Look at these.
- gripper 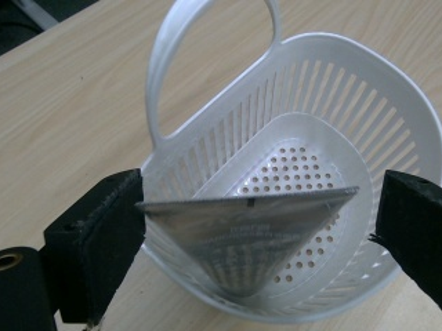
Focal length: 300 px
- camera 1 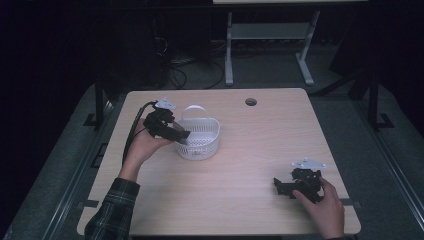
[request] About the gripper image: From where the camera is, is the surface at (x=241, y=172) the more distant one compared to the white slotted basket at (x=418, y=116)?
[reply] Yes.
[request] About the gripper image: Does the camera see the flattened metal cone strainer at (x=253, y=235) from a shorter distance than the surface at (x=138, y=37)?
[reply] Yes.
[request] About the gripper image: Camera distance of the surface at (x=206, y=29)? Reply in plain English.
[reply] It's about 324 millimetres away.
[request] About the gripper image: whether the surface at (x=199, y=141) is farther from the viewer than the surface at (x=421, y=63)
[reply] No.
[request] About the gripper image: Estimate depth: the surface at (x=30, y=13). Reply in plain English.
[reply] 1286 millimetres or so.
